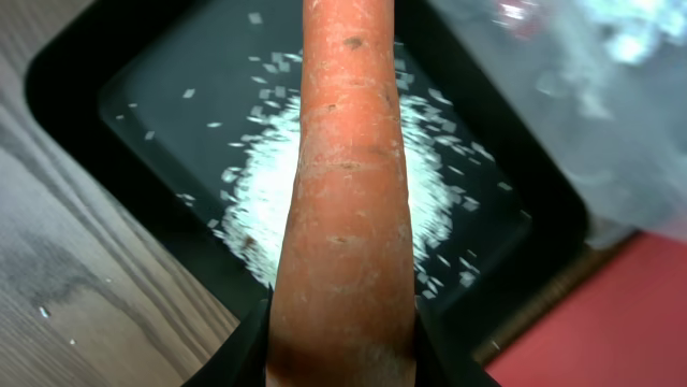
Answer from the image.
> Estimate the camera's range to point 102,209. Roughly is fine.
The distance from the camera to point 102,209 is 21 cm.
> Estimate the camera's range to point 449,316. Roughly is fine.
The distance from the camera to point 449,316 is 23 cm.
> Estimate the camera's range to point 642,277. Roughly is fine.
The distance from the camera to point 642,277 is 25 cm.
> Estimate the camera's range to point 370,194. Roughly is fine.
The distance from the camera to point 370,194 is 8 cm.
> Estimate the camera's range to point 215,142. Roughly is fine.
The distance from the camera to point 215,142 is 21 cm.
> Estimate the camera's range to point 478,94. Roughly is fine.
The distance from the camera to point 478,94 is 19 cm.
